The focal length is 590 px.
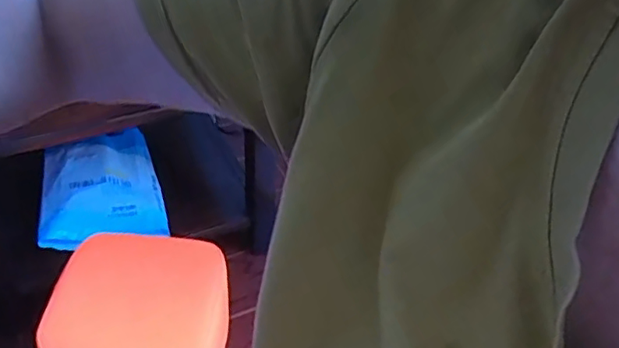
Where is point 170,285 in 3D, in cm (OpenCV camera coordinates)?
(-23.3, 18.7, 99.6)

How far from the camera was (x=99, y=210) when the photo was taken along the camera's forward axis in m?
1.159

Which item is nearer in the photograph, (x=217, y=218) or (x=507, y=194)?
(x=507, y=194)

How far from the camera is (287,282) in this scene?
25.9 cm

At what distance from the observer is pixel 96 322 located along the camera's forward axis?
3.007 ft

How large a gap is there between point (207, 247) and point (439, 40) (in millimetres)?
895

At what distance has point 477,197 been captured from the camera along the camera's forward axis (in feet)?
0.672

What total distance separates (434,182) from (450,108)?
2.7 cm

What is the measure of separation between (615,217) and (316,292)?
125 millimetres

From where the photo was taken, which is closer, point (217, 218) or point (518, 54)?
point (518, 54)

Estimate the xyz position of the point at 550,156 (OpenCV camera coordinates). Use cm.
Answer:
(7.6, -0.6, 18.8)

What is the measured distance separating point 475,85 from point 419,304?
0.083m

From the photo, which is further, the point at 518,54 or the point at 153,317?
the point at 153,317

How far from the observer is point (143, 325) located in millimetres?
929

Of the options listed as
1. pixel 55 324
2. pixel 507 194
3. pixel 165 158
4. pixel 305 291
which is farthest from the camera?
pixel 165 158

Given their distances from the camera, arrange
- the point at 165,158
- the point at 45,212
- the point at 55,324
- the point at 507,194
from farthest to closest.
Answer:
the point at 165,158
the point at 45,212
the point at 55,324
the point at 507,194

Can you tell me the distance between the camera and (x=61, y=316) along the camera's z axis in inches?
35.33

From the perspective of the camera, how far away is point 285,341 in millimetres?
261

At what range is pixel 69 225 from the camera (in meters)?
1.122

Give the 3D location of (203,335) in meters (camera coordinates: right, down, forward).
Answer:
(-0.168, 0.255, 0.943)

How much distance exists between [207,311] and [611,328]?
2.803 feet

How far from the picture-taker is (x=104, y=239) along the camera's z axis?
1.031 m

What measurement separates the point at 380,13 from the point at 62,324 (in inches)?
32.58
